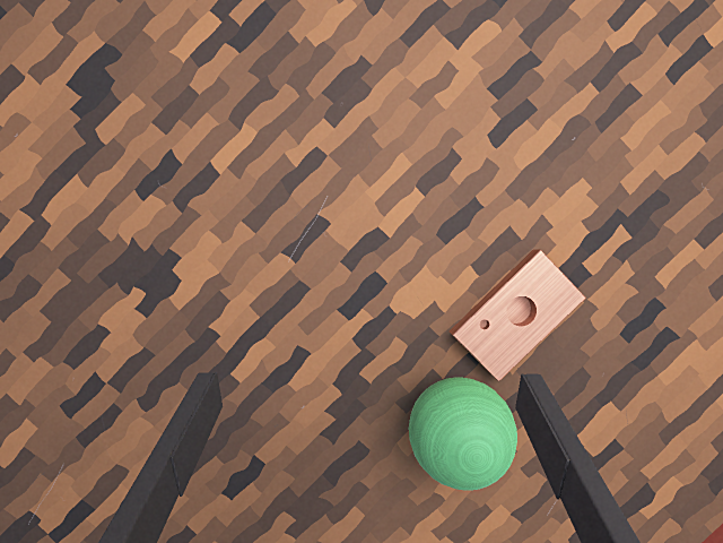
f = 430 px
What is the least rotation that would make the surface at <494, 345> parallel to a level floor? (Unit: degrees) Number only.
0
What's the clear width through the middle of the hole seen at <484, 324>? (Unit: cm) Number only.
0.6
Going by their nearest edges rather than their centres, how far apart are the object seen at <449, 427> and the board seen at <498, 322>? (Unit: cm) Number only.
1.0
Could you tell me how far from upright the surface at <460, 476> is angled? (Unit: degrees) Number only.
62
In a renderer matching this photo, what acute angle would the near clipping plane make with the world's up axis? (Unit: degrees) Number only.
85
